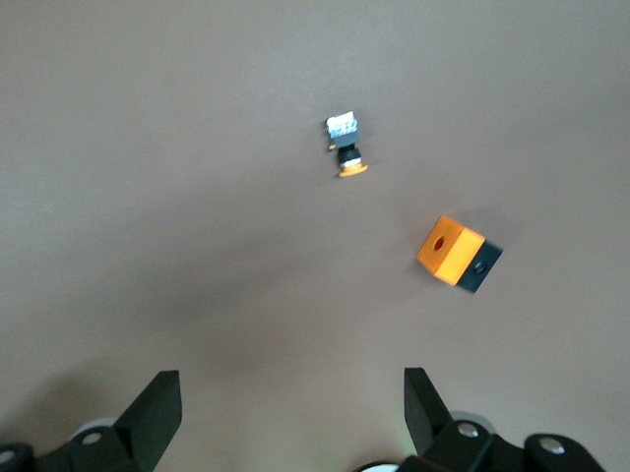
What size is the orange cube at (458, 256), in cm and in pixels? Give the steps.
True size ≈ 9.5 cm
Endpoints: (427, 236), (486, 275)
Size in the image = sqrt((486 - 427)^2 + (275 - 236)^2) = 71 px
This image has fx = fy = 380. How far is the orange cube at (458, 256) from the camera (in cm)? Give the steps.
Distance = focal length * true size / size in the image = 380 * 9.5 / 71 = 50.8 cm
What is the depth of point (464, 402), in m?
0.646
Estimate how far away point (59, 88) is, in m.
0.459
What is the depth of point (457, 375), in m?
0.629
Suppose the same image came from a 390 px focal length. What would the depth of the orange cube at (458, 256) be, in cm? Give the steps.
Distance = focal length * true size / size in the image = 390 * 9.5 / 71 = 52.2 cm
